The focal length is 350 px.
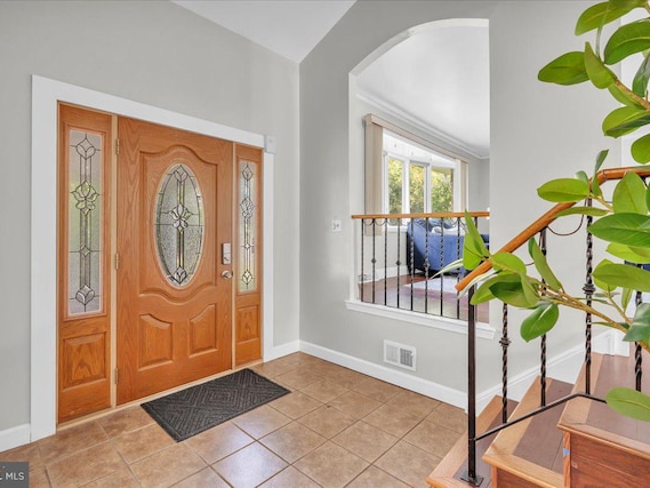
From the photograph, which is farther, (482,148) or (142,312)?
(482,148)

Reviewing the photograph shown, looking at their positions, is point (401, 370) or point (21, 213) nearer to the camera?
point (21, 213)

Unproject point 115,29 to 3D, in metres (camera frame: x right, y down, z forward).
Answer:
(-1.44, -1.48, 2.34)

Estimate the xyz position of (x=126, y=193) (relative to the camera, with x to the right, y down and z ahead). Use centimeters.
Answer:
(-140, -35, 240)

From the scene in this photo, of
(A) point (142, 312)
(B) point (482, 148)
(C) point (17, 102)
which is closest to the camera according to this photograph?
(C) point (17, 102)

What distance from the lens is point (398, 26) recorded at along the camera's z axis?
283 centimetres

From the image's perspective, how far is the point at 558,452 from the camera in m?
1.38

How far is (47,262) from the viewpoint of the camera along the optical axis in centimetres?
206

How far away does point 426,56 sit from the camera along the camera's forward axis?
3.72m

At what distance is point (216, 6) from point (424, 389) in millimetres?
3439

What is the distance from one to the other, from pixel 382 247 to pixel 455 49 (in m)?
2.77

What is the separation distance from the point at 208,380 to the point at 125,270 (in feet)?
3.76

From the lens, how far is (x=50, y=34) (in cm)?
208

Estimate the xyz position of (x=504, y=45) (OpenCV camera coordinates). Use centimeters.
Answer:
(118, -131, 232)

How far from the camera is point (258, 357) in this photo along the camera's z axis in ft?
10.7

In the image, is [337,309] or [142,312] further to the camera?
[337,309]

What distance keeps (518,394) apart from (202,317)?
236 cm

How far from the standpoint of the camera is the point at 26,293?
78.8 inches

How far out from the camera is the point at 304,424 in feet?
7.47

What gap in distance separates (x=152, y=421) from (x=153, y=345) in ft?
1.73

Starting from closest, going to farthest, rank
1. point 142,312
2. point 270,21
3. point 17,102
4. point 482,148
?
point 17,102, point 142,312, point 270,21, point 482,148

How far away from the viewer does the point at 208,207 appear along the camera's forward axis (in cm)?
286

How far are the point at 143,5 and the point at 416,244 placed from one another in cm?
456
